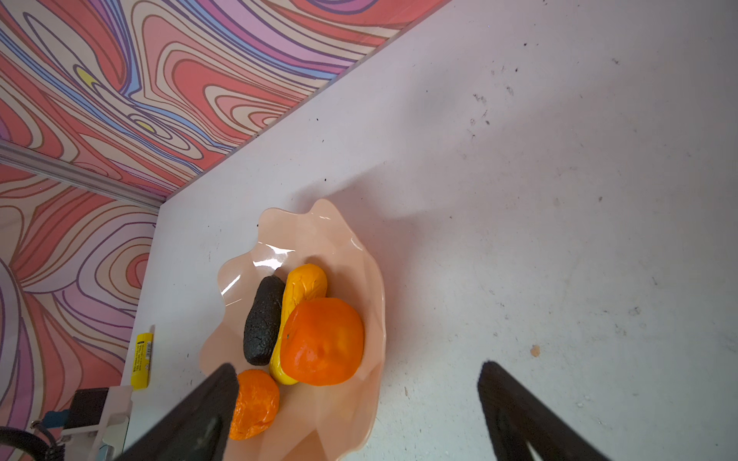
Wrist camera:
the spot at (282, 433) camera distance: 25.4 cm
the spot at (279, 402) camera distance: 26.2 cm
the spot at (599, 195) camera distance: 19.4 cm
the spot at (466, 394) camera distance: 20.7 cm
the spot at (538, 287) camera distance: 19.9 cm
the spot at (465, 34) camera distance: 30.1 cm
